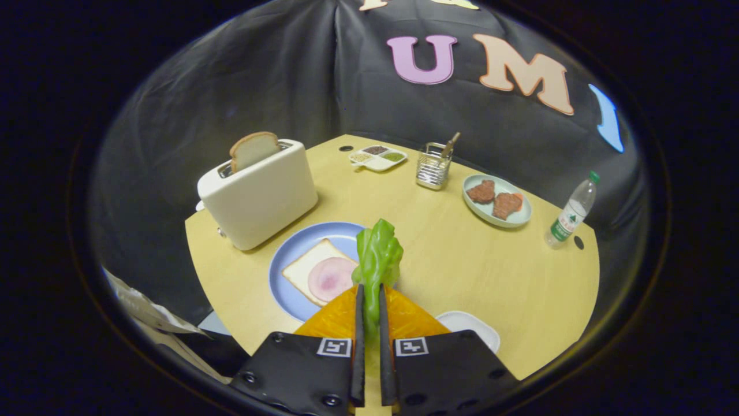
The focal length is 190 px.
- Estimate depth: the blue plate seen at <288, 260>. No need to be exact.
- 30 cm
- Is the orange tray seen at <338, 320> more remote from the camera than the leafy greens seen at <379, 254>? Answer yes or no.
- No
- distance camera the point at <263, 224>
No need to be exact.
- 32 cm
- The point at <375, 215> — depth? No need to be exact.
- 42 cm
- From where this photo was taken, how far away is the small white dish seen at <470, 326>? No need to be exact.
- 22 cm
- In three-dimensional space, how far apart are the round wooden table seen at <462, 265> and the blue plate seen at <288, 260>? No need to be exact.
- 32 cm
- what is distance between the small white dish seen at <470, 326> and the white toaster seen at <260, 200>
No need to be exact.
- 43 cm
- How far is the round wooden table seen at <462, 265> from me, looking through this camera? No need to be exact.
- 31 cm
